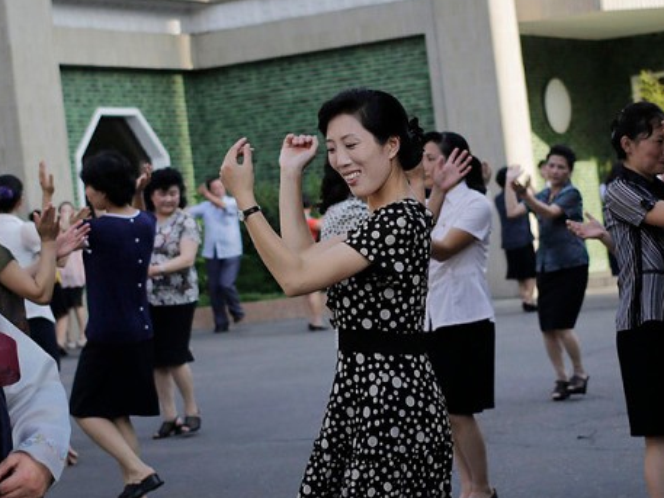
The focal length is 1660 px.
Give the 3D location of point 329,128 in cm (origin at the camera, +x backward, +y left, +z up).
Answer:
(-494, 1, 36)

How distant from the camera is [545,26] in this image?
26.4 metres

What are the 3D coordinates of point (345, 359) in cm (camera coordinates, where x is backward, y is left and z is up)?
(-495, -4, -33)

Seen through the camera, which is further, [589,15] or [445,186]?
[589,15]

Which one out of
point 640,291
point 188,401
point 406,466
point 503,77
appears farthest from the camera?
point 503,77

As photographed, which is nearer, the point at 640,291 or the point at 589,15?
the point at 640,291

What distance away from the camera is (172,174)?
12.7 metres

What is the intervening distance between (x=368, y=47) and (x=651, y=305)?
758 inches

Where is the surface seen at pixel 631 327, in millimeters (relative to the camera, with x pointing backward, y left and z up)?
(-6844, -1224, -320)

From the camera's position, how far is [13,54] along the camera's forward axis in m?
23.1

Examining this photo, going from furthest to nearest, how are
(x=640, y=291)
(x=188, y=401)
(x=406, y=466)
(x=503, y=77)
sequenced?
(x=503, y=77) > (x=188, y=401) > (x=640, y=291) > (x=406, y=466)

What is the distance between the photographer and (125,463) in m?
8.86

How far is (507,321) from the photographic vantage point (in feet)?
61.6

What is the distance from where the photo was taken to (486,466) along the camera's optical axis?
8044 mm

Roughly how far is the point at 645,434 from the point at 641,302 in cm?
53

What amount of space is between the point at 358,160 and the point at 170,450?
264 inches

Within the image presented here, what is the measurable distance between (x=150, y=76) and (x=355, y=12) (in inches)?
135

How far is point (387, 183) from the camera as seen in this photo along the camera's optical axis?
16.3ft

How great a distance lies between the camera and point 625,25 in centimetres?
2748

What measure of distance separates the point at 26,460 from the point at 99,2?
22.1m

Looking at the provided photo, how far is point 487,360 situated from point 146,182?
209 inches

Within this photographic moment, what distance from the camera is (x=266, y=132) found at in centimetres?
2627

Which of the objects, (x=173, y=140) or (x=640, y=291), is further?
(x=173, y=140)
